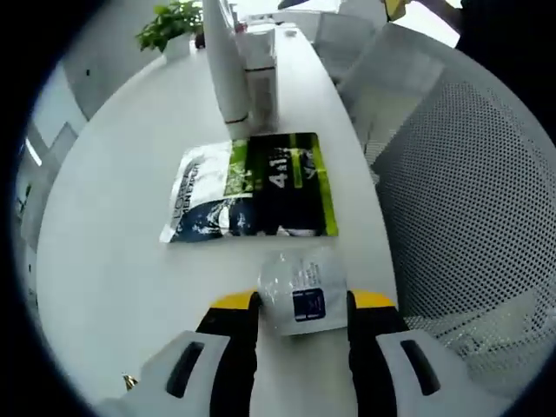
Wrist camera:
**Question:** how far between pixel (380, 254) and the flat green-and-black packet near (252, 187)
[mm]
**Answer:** 126 mm.

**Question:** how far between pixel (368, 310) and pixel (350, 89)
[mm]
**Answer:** 304 mm.

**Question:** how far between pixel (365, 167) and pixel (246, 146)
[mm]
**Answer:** 128 mm.

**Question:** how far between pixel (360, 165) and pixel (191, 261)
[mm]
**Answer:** 185 mm.

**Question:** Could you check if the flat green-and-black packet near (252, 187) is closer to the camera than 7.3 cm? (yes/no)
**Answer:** No.

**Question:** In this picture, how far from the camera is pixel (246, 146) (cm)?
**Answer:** 18.4 cm.

